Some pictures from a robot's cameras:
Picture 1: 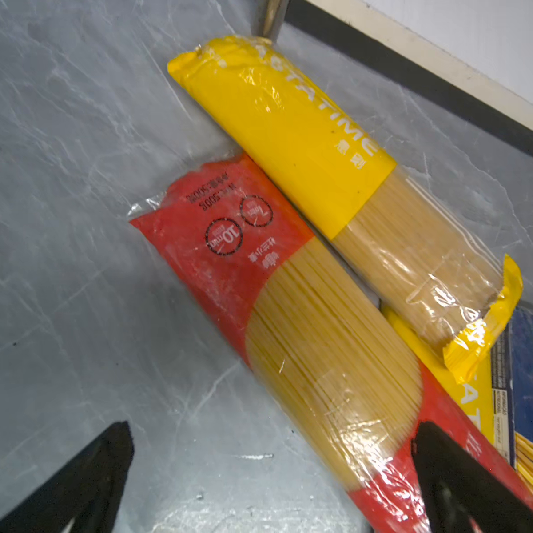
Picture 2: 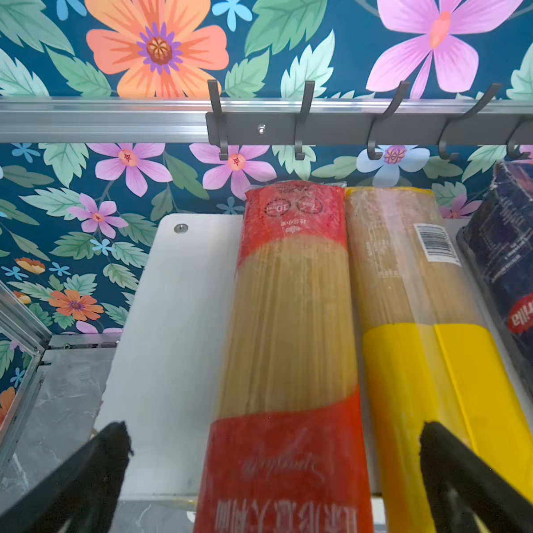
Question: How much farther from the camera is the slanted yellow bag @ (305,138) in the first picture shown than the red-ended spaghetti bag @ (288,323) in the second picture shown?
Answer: 26 millimetres

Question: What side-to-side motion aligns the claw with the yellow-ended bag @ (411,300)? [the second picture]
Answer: Right by 85 millimetres

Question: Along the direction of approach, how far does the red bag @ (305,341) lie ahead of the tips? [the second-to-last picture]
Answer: 70 millimetres

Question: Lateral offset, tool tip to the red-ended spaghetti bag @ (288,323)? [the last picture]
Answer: Right by 9 millimetres

